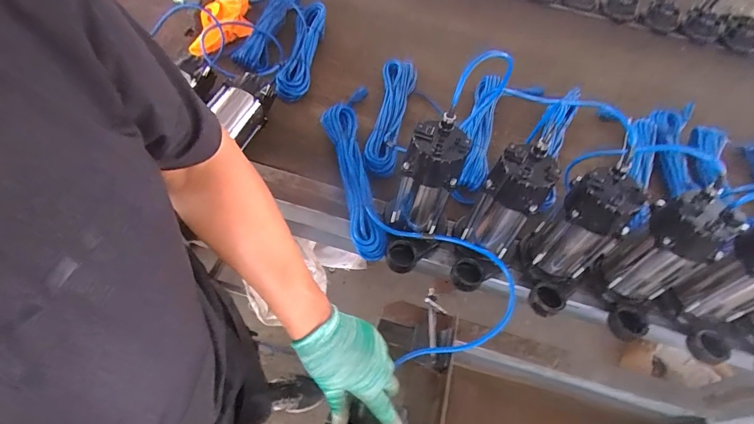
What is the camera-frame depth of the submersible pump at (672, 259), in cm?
62.5
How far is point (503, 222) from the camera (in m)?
0.599
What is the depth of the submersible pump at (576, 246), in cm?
64.6
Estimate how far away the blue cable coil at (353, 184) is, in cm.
80.3
